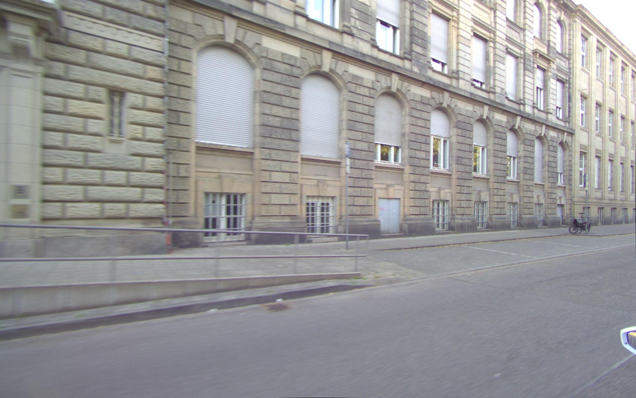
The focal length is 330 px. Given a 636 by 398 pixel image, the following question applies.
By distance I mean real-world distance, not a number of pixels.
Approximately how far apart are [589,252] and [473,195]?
6.99 meters

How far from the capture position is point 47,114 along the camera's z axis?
6535 mm

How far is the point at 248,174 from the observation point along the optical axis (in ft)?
33.8

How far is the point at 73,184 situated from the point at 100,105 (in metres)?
1.72

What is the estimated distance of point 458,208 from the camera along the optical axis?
16427mm

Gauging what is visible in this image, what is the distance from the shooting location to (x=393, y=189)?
14.0 meters

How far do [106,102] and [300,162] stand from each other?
5.88 metres

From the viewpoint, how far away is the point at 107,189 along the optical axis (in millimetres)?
7101

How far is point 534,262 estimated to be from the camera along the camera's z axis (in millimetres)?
9011

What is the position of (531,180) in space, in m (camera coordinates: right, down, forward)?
(13.92, -1.30, 21.51)

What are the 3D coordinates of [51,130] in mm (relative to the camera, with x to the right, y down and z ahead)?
(-5431, -1382, 6592)

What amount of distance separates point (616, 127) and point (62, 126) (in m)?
41.0

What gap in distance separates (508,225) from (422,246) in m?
11.1

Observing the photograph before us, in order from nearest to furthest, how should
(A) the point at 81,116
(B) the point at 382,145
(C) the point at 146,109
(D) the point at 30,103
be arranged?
(D) the point at 30,103, (A) the point at 81,116, (C) the point at 146,109, (B) the point at 382,145

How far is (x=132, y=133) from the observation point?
24.1 ft

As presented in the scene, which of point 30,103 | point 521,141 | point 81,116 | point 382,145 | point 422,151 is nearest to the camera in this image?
point 30,103

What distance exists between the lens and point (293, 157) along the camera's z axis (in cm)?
1096

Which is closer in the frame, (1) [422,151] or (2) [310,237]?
(2) [310,237]

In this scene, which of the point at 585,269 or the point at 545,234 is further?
the point at 545,234

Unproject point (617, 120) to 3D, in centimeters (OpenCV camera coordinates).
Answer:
(2910, -758, 3195)

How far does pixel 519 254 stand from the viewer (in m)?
9.96

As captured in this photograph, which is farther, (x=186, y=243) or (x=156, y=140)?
(x=186, y=243)

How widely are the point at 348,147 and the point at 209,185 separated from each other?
17.4 ft
